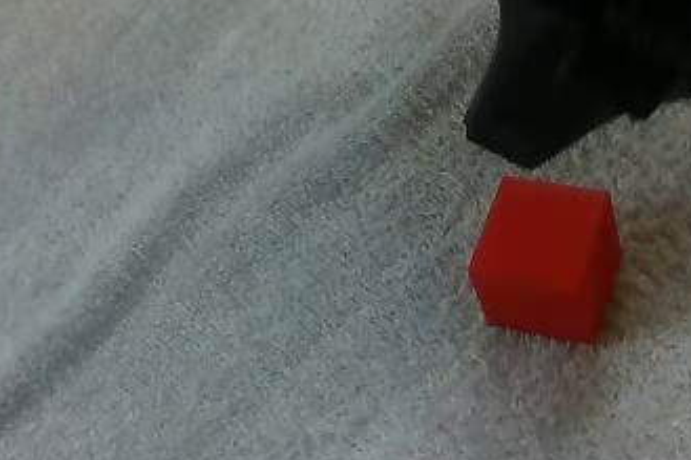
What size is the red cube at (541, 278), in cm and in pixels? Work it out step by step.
Real size ≈ 5.5 cm
Edge pixels: (530, 335), (561, 183)
Apparent size = √((561 - 530)² + (335 - 183)²) = 155 px
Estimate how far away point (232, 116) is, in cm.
51.8
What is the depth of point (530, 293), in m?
0.416
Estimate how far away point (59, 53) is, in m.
0.553
